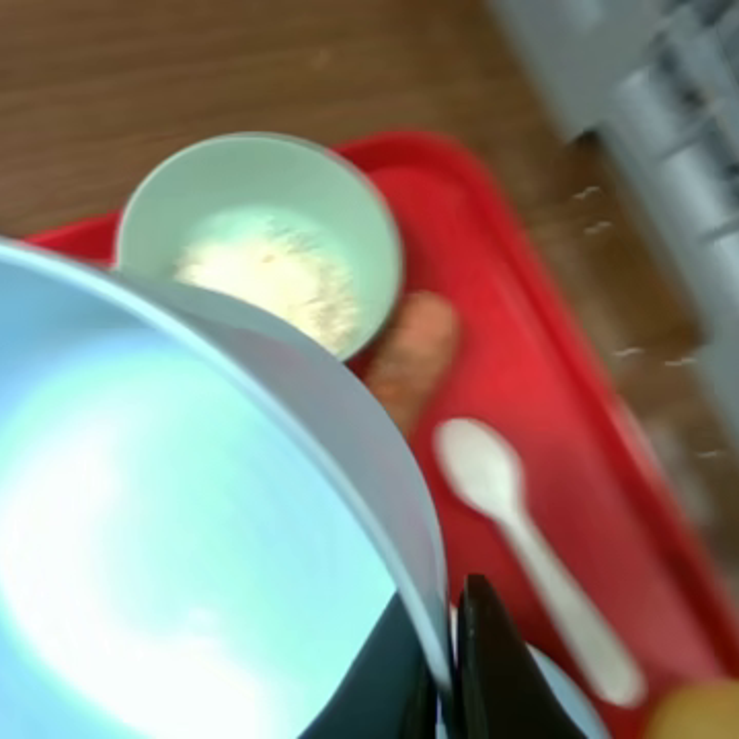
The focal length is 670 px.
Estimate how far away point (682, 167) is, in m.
0.359
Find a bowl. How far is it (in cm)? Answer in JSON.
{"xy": [249, 183], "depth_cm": 32.1}
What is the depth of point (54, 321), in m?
0.116
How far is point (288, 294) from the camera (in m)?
0.324
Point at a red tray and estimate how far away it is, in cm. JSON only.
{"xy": [526, 382], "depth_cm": 35.9}
